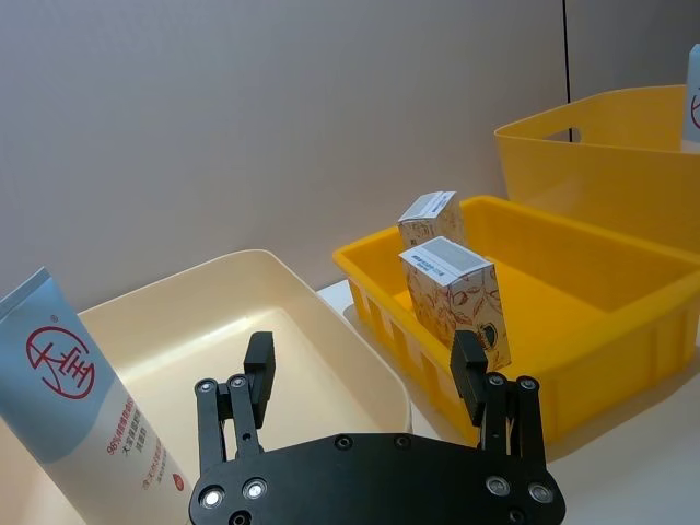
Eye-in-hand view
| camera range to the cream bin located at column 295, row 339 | 418 mm |
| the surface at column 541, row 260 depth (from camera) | 386 mm |
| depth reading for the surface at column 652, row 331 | 241 mm |
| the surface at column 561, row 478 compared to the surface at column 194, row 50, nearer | the surface at column 561, row 478 |
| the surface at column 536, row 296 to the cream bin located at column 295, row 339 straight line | 225 mm |
